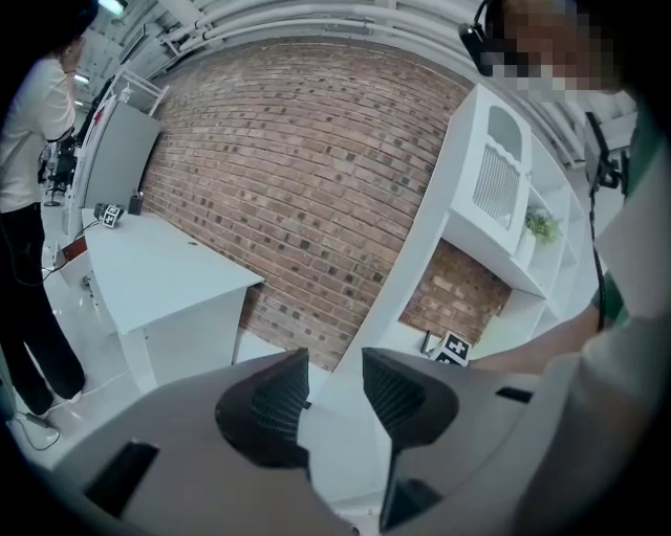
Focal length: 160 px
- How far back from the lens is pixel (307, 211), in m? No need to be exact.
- 0.73 m
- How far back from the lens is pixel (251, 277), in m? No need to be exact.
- 0.72 m
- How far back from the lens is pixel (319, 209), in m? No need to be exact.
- 0.72 m
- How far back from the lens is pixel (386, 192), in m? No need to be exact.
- 0.68 m
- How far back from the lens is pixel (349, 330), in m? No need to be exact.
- 0.80 m
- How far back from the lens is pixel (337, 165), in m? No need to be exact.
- 0.69 m
